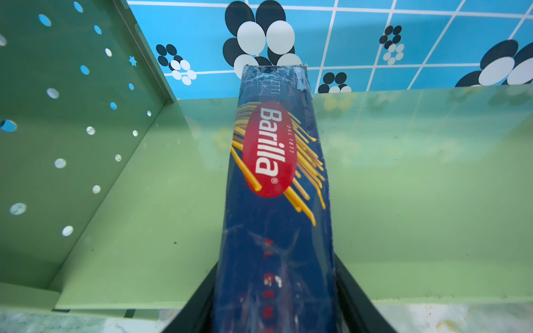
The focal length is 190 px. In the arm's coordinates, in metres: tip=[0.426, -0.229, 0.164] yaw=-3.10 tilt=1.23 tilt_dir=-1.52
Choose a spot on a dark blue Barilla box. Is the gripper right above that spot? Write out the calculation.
Dark blue Barilla box: pixel (276, 172)
Spot straight below the gripper: (276, 262)
Gap right in the image ~ 0.000 m
Gap up in the image ~ 0.033 m
Image right, in the arm's axes = (cos(yaw), sin(yaw)) = (cos(-3.10), sin(-3.10)) = (-0.999, -0.042)
Image up, in the arm's axes = (-sin(yaw), cos(yaw)) = (0.042, -0.999)
Move = gap right * image right + gap up * image up = 0.000 * (-0.999, -0.042) + 0.033 * (0.042, -0.999) = (0.001, -0.033) m
Goal = tip + move = (0.426, -0.229) + (0.001, -0.033) = (0.427, -0.262) m
Length of the move = sqrt(0.001**2 + (-0.033)**2) = 0.033 m
Lined up (within 0.02 m)? 0.033 >= 0.02, so no
